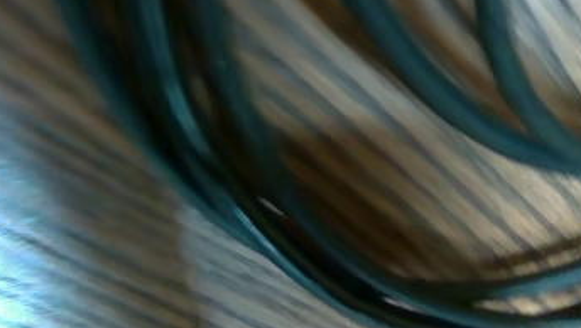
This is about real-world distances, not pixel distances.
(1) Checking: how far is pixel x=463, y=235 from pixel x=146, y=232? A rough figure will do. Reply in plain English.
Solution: It comes to 2 inches.
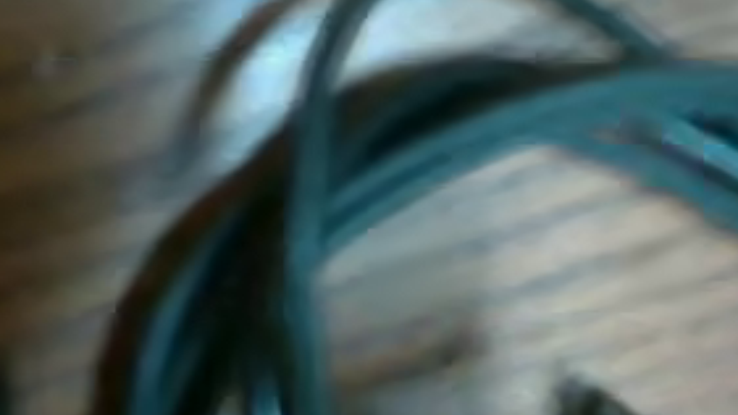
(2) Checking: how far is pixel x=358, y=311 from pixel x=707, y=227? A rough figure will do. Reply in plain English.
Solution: It comes to 2 inches.
